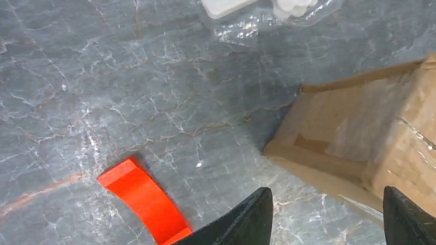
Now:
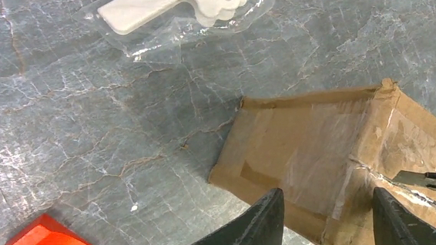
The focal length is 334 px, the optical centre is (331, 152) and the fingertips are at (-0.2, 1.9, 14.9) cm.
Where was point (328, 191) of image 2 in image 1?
[372, 143]
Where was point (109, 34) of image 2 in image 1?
[204, 17]
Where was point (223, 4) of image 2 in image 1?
[297, 1]
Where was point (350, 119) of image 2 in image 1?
[398, 87]
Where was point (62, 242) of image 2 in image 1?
[141, 180]
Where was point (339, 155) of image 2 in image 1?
[385, 115]
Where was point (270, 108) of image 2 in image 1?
[327, 90]
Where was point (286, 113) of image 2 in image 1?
[340, 92]
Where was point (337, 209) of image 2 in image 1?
[379, 155]
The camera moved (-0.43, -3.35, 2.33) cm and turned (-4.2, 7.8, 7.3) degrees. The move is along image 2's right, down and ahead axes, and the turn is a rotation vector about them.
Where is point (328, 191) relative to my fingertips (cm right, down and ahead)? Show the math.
Match in image 1: (372, 143)
Lens distortion: small
Corrected for the turn = (372, 143) rotated by (4.2, -7.8, -7.3) degrees = (323, 116)
Parallax in y = 116 − 191 = -75 px
Pixels from centre = 116 − 152 = -36 px
Depth = (focal length × move down − pixels from centre × move ahead) / parallax = (334 × (-3.35) − (-36) × 2.33) / (-75) = (-1118.9 − (-83.88)) / (-75) = -1035.02 / (-75) = 13.8 cm
Right of the camera = (x − centre x) × depth / focal length = (328 − 331) × 13.8 / 334 = -0.1 cm
Down from the camera = (y − centre y) × depth / focal length = (191 − 152) × 13.8 / 334 = 1.6 cm
Offset = (right, down, depth) − fingertips = (-0.1, 1.6, 13.8) − (-0.2, 1.9, 14.9) = (0.1, -0.3, -1.1) cm
Between the fingers? yes
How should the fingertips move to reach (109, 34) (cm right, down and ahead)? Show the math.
Match in image 1: (204, 17)
Lens distortion: small
Corrected for the turn = (204, 17) rotated by (4.2, -7.8, -7.3) degrees = (123, -1)
Parallax in y = -1 − 34 = -35 px
Pixels from centre = -1 − 152 = -153 px
Depth = (focal length × move down − pixels from centre × move ahead) / parallax = (334 × (-3.35) − (-153) × 2.33) / (-35) = (-1118.9 − (-356.49)) / (-35) = -762.41 / (-35) = 21.8 cm
Right of the camera = (x − centre x) × depth / focal length = (109 − 331) × 21.8 / 334 = -14.5 cm
Down from the camera = (y − centre y) × depth / focal length = (34 − 152) × 21.8 / 334 = -7.7 cm
Offset = (right, down, depth) − fingertips = (-14.5, -7.7, 21.8) − (-0.2, 1.9, 14.9) = (-14.3, -9.6, 6.9) cm
Between the fingers? no
